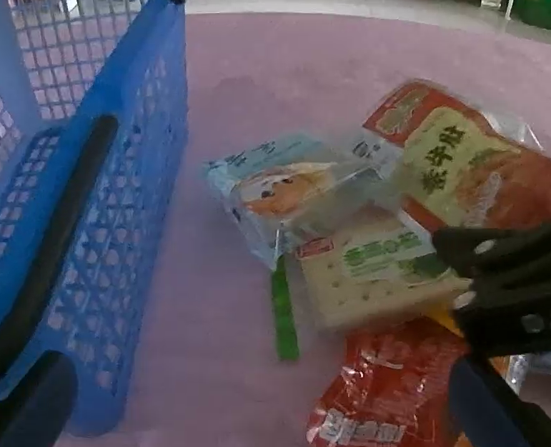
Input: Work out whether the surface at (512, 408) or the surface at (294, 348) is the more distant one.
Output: the surface at (294, 348)
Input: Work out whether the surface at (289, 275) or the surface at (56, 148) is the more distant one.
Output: the surface at (289, 275)
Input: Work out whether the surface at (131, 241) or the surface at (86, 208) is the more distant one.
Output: the surface at (131, 241)
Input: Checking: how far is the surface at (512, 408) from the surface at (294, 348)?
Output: 130 mm
